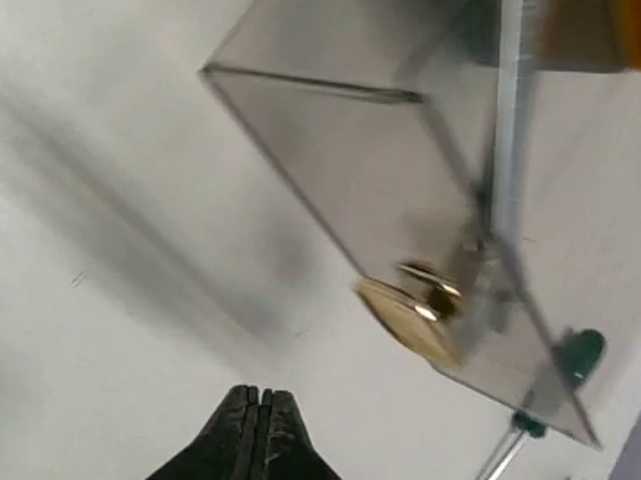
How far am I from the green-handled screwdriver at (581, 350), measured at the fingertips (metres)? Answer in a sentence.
The gap is 0.447 meters.

